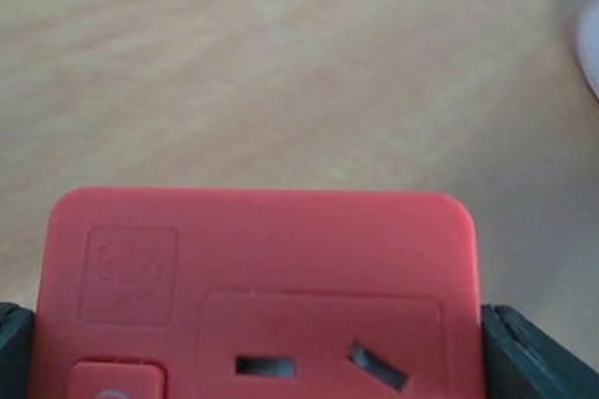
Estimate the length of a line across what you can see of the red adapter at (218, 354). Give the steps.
Real span ≈ 5.7 cm
Opposite edges: (33, 354), (480, 354)
Span in the image = 480 - 33 = 447 px
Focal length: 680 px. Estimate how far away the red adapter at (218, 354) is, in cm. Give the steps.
Distance = focal length * real span / span in the image = 680 * 5.7 / 447 = 8.7 cm
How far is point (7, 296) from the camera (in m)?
0.225
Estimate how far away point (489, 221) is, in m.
0.326
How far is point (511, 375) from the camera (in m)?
0.078
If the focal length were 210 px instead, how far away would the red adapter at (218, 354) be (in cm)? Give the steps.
Distance = focal length * real span / span in the image = 210 * 5.7 / 447 = 2.7 cm
